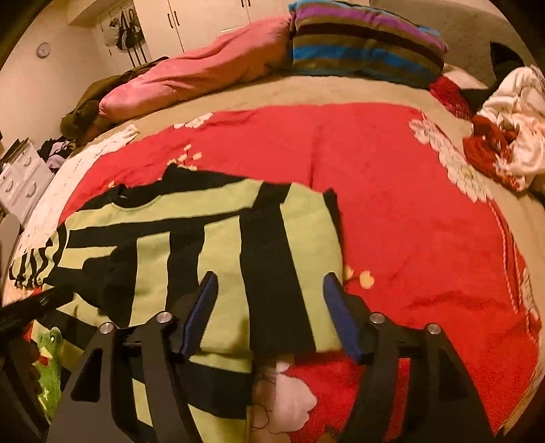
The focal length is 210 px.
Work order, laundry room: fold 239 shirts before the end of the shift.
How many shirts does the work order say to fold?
239 shirts
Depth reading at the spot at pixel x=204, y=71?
540 millimetres
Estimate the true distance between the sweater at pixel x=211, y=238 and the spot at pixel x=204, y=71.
644 millimetres
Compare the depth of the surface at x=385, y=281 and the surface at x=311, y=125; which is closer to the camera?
the surface at x=385, y=281
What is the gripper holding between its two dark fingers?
Nothing
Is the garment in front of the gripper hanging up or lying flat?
Lying flat
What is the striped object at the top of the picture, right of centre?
It is a pillow with colorful stripes.
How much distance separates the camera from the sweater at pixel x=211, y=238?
210 millimetres
